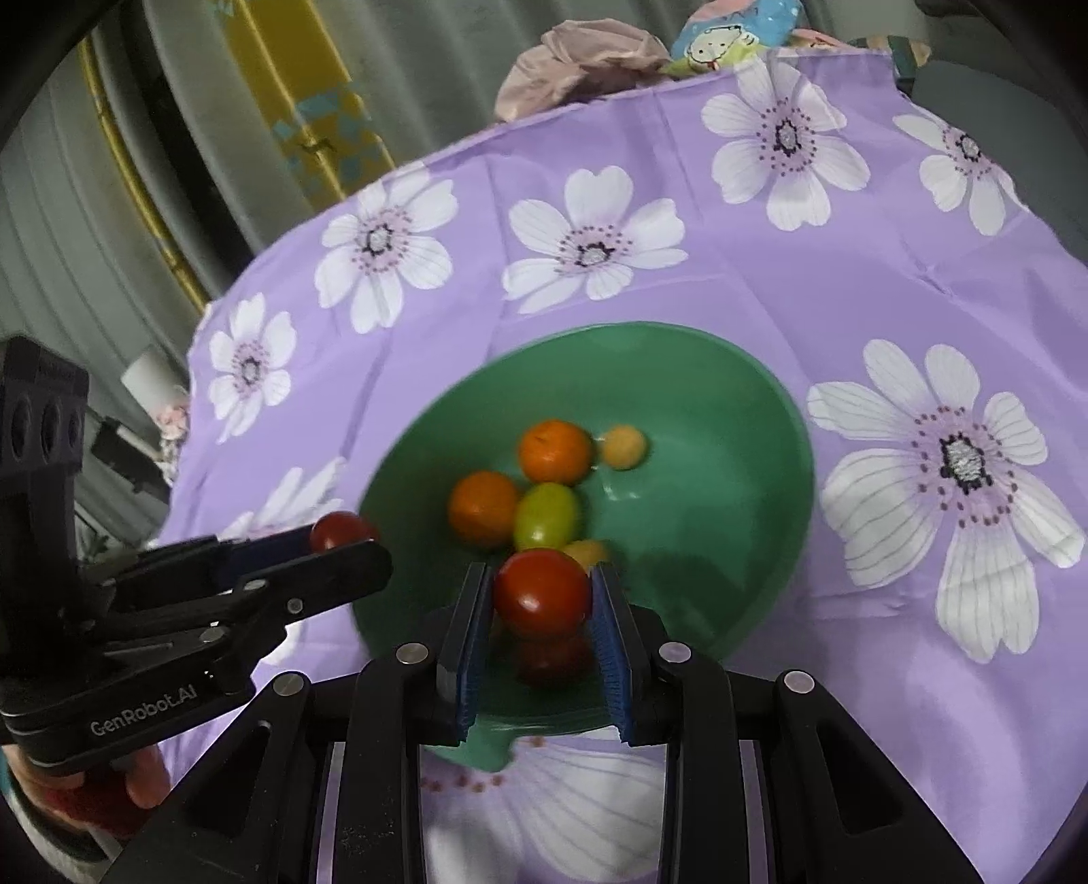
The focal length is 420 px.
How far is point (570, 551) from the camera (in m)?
0.198
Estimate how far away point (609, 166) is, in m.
0.422
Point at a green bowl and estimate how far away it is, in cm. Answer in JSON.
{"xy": [704, 529], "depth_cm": 20.1}
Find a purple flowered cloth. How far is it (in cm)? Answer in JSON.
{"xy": [780, 207], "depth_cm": 39.1}
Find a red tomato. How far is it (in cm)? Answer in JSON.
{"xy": [542, 590], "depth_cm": 10.8}
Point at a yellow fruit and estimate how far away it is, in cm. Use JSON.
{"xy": [625, 446], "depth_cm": 23.8}
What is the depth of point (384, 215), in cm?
48.8
